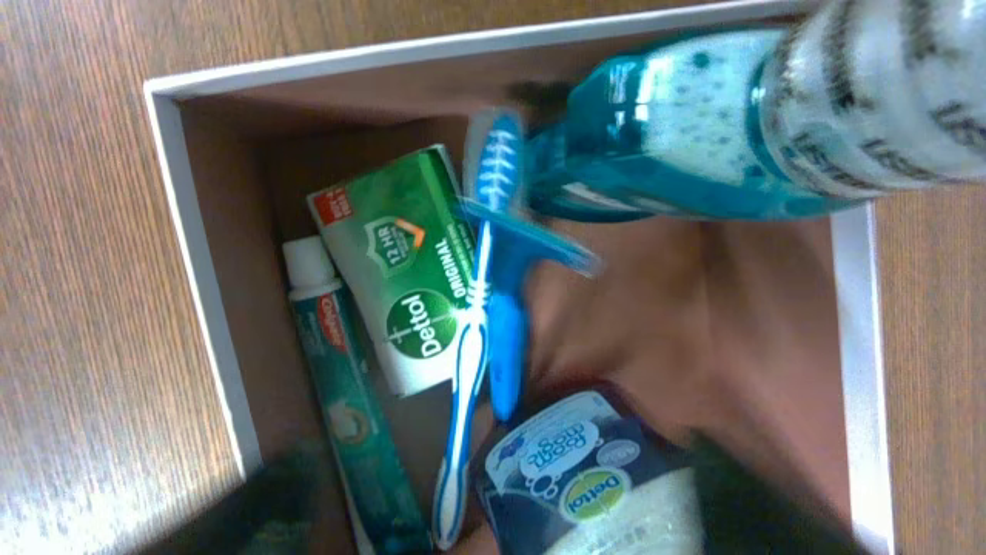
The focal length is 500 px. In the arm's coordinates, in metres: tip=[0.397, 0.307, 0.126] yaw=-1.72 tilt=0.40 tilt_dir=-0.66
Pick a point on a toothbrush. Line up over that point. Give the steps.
Toothbrush: pixel (495, 137)
Where the gripper would land: (436, 342)
Error right in the picture ≈ 0.019 m
Error up in the picture ≈ 0.076 m
Picture right, in the arm's axes = (cos(yaw), sin(yaw)) = (cos(-1.72), sin(-1.72)) = (-0.149, -0.989)
Picture up, in the arm's axes = (-sin(yaw), cos(yaw)) = (0.989, -0.149)
Move = error right × picture right + error up × picture up = 0.019 × (-0.149, -0.989) + 0.076 × (0.989, -0.149) = (0.072, -0.030) m
Target = tip + move = (0.397, 0.307) + (0.072, -0.030) = (0.469, 0.277) m
Distance to move = √(0.072² + (-0.030)²) = 0.078 m
Lined up to begin with (within 0.02 m)? 0.078 ≥ 0.02, so no
